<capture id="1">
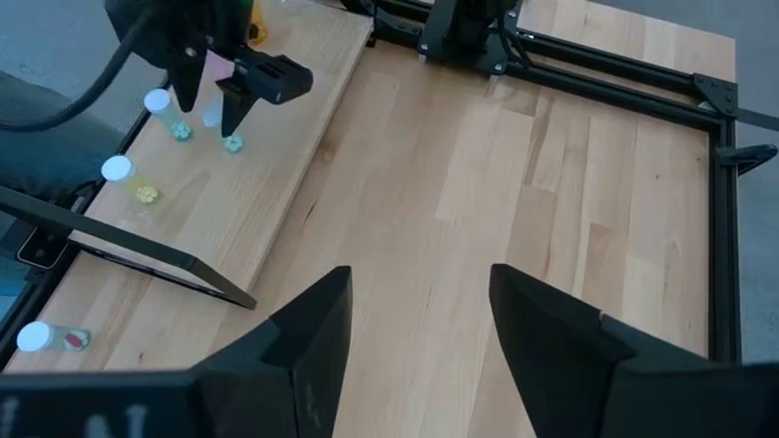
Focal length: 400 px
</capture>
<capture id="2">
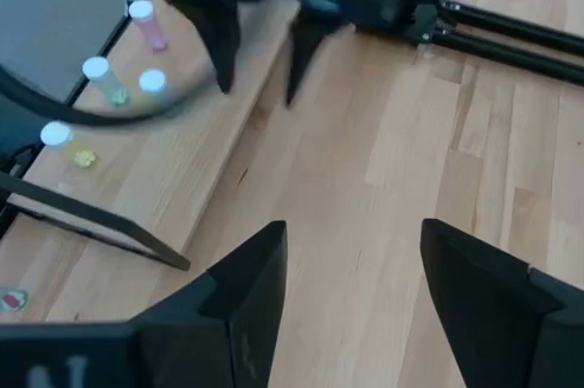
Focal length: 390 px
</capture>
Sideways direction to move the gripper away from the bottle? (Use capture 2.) right
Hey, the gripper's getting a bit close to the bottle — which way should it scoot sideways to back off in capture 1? right
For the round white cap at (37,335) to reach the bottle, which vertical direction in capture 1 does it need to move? up
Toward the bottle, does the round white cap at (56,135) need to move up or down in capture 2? up
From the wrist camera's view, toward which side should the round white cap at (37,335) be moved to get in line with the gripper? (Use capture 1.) right
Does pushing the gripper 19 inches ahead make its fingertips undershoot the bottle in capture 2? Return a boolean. false
